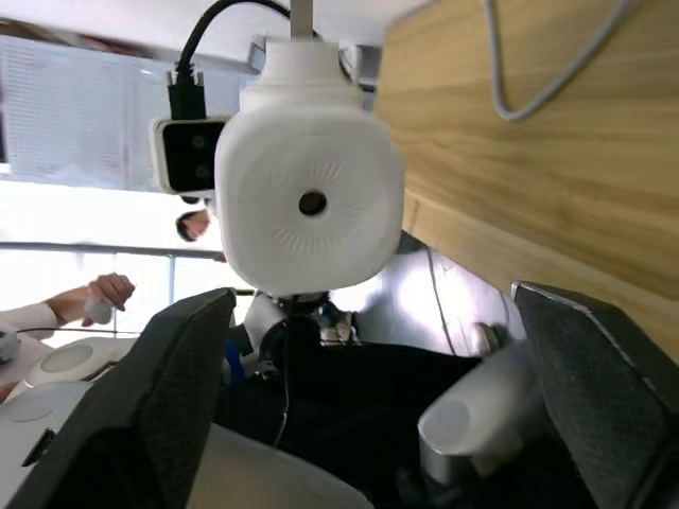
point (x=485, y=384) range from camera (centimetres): 47.3
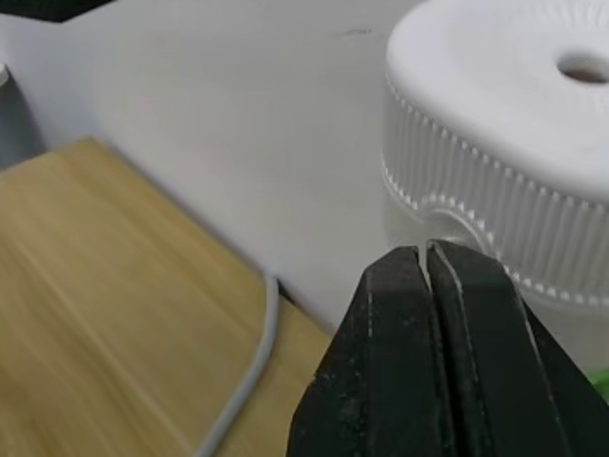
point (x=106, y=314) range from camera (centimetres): 41.6
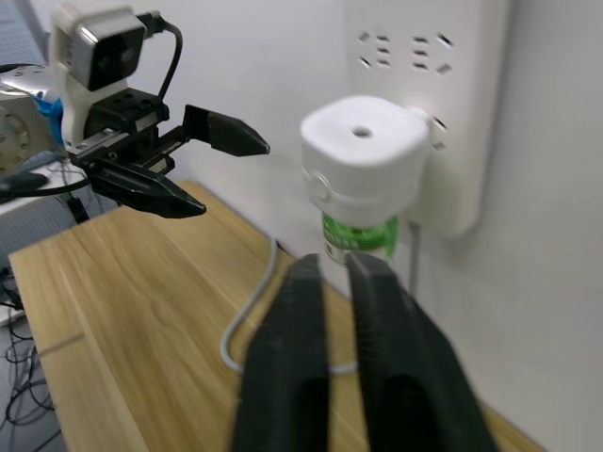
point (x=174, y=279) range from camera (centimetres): 46.0
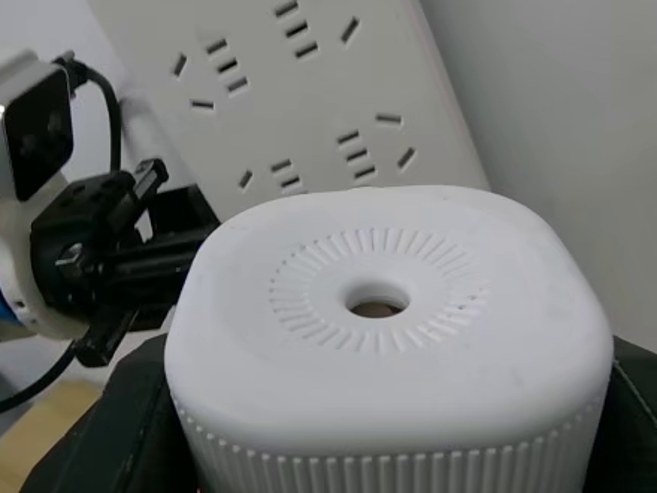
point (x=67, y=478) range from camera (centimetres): 6.0
